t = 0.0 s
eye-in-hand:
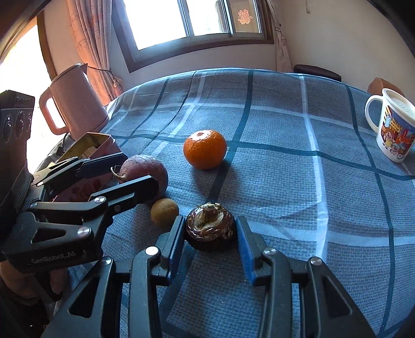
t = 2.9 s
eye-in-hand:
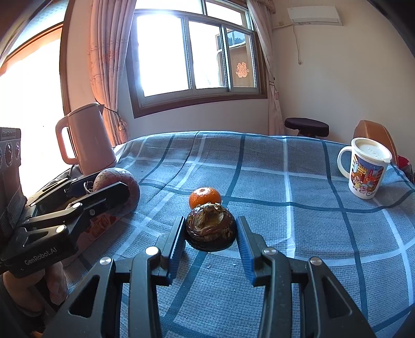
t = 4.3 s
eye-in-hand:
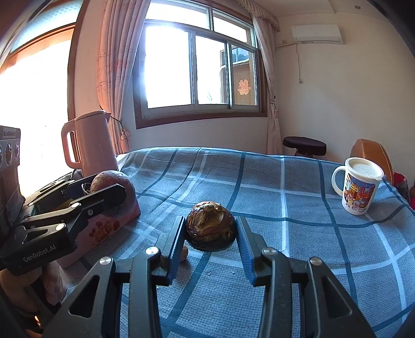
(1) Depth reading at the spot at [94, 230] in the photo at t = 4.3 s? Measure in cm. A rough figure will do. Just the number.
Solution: 19
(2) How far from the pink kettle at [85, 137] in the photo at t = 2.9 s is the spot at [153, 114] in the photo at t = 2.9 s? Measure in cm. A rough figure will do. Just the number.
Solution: 89
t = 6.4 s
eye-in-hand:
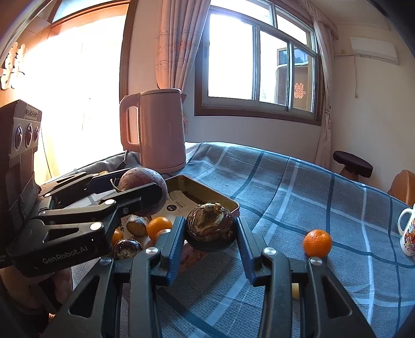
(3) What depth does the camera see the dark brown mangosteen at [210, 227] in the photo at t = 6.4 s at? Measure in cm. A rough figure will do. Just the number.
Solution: 10
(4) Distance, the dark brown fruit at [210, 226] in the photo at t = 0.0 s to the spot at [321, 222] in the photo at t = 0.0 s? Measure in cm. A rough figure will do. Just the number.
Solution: 10
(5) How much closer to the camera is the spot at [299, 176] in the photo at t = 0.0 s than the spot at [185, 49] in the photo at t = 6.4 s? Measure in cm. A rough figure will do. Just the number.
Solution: 63
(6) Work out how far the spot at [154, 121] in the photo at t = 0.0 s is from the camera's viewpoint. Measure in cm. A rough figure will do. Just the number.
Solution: 29
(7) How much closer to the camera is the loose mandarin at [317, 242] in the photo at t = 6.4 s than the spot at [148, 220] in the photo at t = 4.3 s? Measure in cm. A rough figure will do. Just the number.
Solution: 9
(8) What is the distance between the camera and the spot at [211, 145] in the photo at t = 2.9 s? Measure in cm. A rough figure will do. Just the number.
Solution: 40
